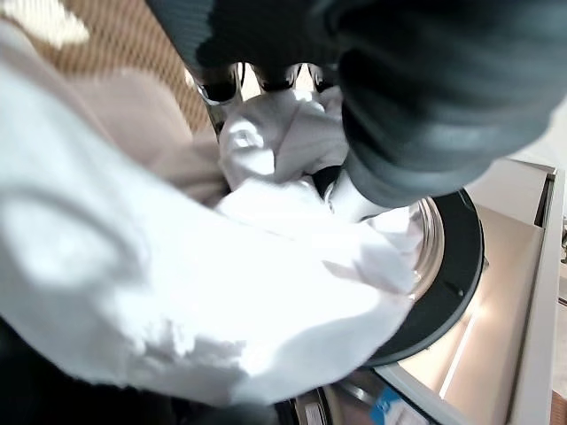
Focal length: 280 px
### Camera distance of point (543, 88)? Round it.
About 5 centimetres from the camera.

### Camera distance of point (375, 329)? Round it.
About 12 centimetres from the camera.

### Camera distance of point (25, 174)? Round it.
About 11 centimetres from the camera.

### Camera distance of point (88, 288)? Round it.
About 12 centimetres from the camera.

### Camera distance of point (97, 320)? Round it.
About 12 centimetres from the camera.

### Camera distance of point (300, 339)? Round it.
About 12 centimetres from the camera.

